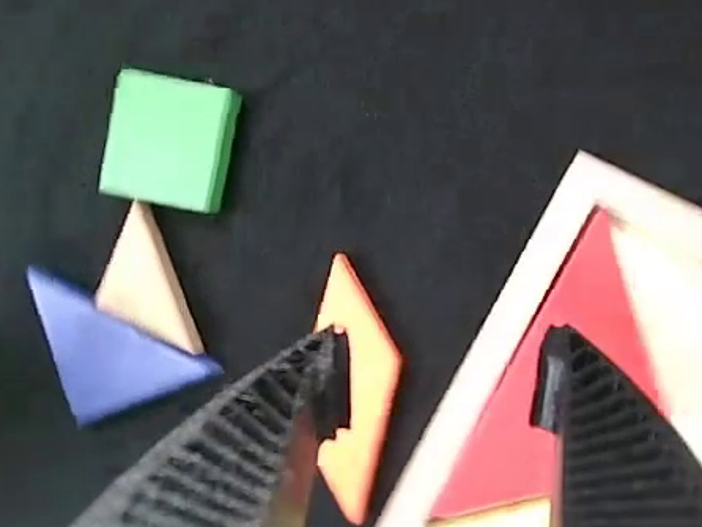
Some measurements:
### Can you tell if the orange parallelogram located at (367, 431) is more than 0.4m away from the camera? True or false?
False.

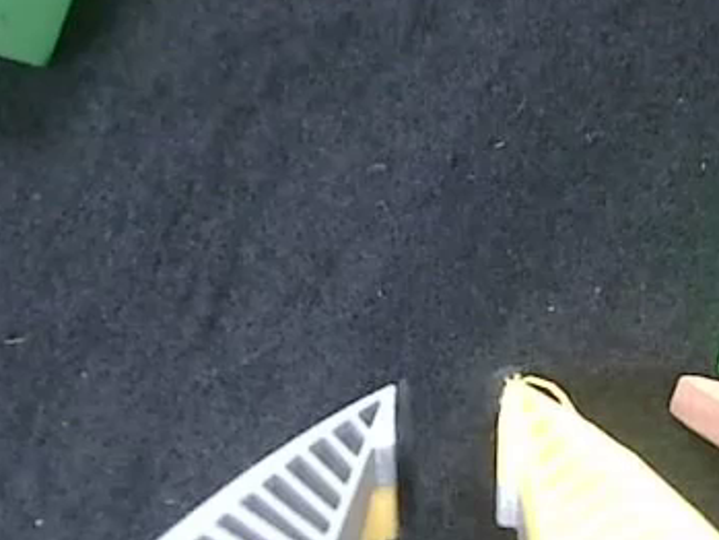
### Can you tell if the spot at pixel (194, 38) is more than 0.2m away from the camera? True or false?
False.

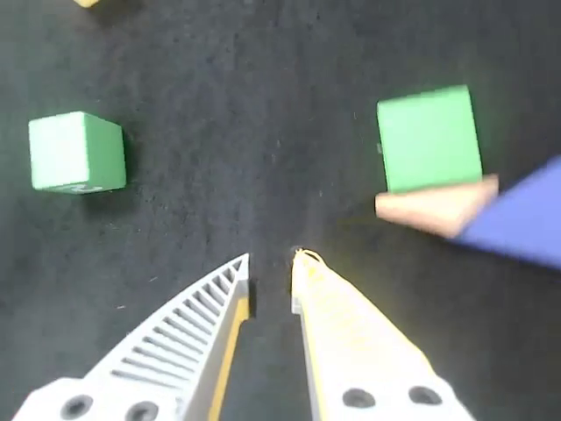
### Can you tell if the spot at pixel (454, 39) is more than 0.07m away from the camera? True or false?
True.

